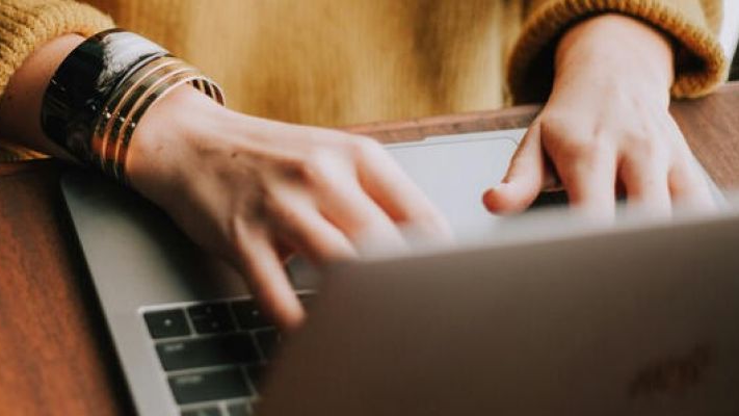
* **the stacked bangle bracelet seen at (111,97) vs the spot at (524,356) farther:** The stacked bangle bracelet seen at (111,97)
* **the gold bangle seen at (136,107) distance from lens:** 751 mm
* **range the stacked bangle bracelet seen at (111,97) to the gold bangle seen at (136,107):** 11 mm
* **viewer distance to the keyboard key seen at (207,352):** 671 mm
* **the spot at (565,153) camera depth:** 751 mm
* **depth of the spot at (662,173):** 743 mm
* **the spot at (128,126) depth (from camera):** 747 mm
